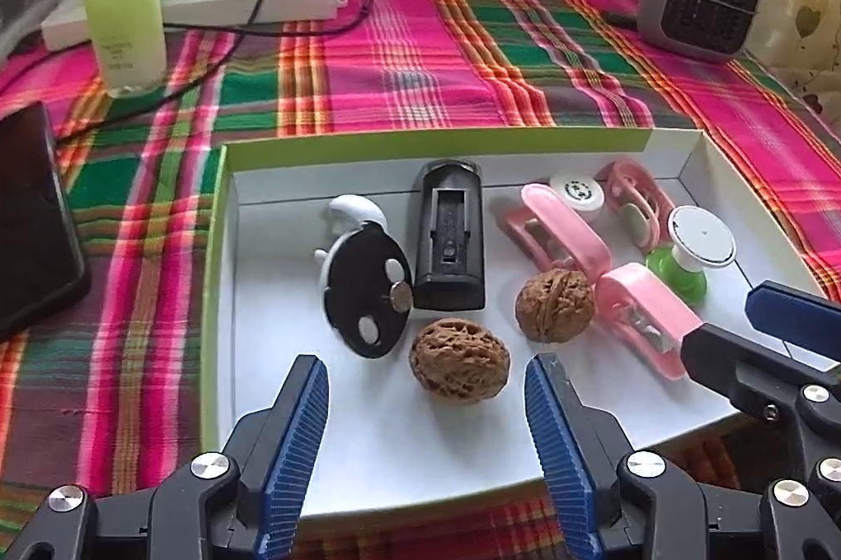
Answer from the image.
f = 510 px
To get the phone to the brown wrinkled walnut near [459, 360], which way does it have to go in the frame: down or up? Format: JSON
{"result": "down"}
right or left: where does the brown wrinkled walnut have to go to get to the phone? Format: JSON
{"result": "left"}
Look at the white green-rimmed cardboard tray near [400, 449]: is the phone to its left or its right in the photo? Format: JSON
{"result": "left"}
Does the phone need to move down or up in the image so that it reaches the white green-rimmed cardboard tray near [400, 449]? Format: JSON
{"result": "down"}
